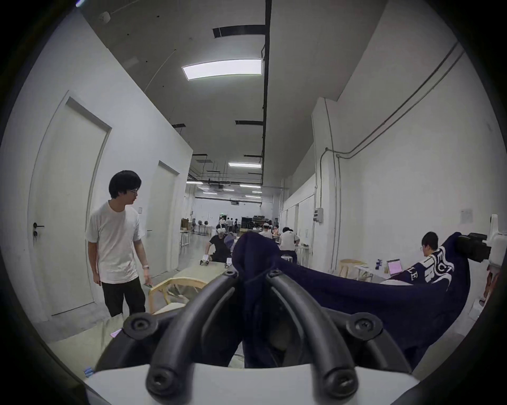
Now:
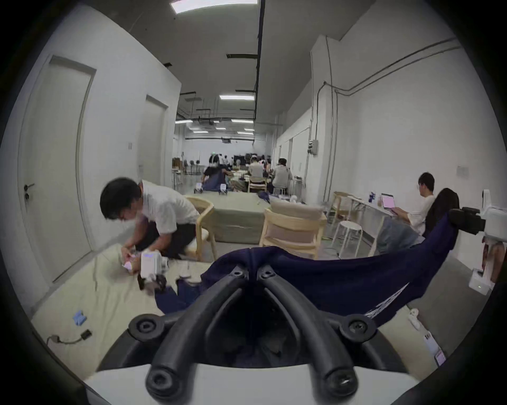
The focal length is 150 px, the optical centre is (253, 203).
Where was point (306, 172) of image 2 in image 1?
[312, 240]
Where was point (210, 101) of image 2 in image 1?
[220, 164]
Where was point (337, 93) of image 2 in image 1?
[339, 157]
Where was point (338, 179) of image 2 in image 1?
[344, 247]
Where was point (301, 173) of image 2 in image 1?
[308, 240]
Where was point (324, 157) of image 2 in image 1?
[330, 225]
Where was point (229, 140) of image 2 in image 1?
[237, 202]
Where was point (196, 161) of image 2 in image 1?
[204, 222]
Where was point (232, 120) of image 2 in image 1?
[240, 185]
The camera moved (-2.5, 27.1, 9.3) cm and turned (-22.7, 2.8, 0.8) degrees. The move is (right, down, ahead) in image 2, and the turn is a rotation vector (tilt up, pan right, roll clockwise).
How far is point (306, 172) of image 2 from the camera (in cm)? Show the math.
In image 1: (312, 240)
Lens distortion: small
Corrected for the turn = (312, 240) rotated by (22.7, -2.8, -0.8) degrees = (303, 179)
Parallax in y = 179 - 172 = 7 px, too small to triangulate
Depth by eye ~ 419.1 cm
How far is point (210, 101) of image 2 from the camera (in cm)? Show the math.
In image 1: (220, 164)
Lens distortion: too large to triangulate
Depth by eye ~ 722.3 cm
